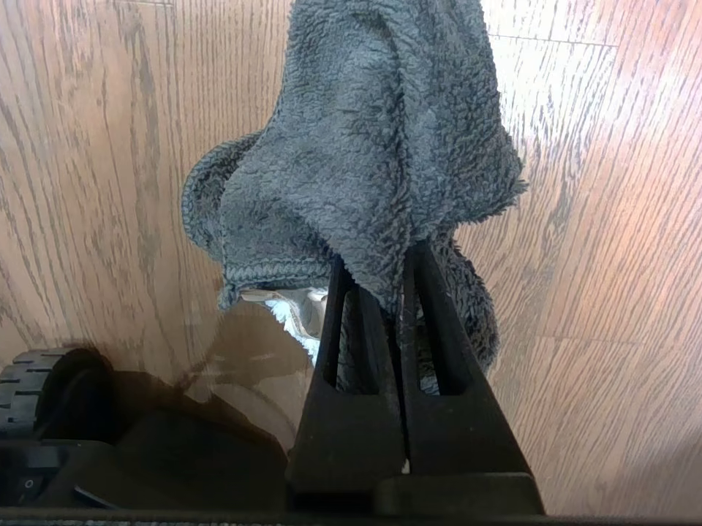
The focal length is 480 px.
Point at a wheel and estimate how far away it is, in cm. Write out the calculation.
Pixel: (42, 373)
Endpoints: (12, 362), (56, 411)
Span in pixels = sqrt((56 - 12)^2 + (411 - 362)^2) = 66 px
Real span: about 6.7 cm
Distance = focal length * real span / span in pixels = 480 * 6.7 / 66 = 48.7 cm
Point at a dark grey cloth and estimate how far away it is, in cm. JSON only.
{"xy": [380, 163], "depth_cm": 10.0}
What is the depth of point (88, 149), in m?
0.45
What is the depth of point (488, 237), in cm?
46.7
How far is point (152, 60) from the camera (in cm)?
41.9
